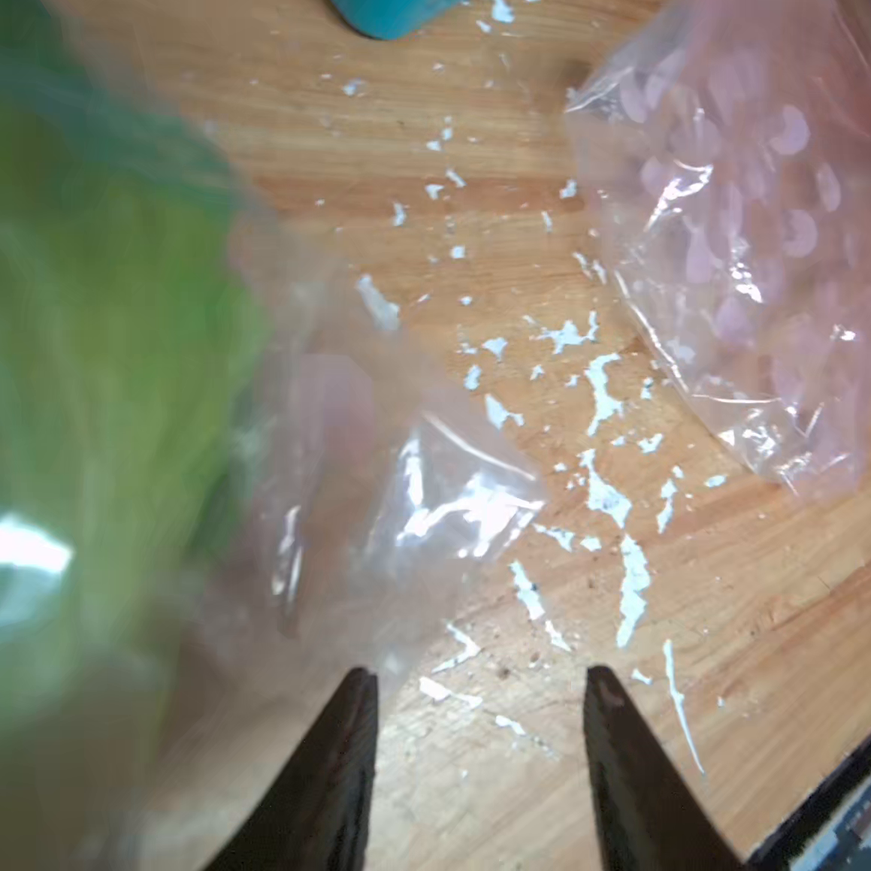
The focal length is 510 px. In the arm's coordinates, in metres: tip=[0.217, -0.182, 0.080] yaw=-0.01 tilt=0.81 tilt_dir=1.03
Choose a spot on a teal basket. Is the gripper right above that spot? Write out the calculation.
Teal basket: at (386, 1)
Spot straight below the gripper: (377, 629)
Gap right in the image ≈ -0.011 m
Gap up in the image ≈ 0.184 m
Image right, in the arm's axes = (cos(yaw), sin(yaw)) = (cos(-0.01), sin(-0.01)) = (1.000, -0.010)
Image up, in the arm's axes = (-sin(yaw), cos(yaw)) = (0.010, 1.000)
Move = gap right × image right + gap up × image up = -0.011 × (1.000, -0.010) + 0.184 × (0.010, 1.000) = (-0.009, 0.184) m
Goal = tip + move = (0.217, -0.182) + (-0.009, 0.184) = (0.208, 0.002) m
Distance to move = √((-0.009)² + 0.184²) = 0.184 m
Lined up (within 0.02 m)? 0.184 ≥ 0.02, so no
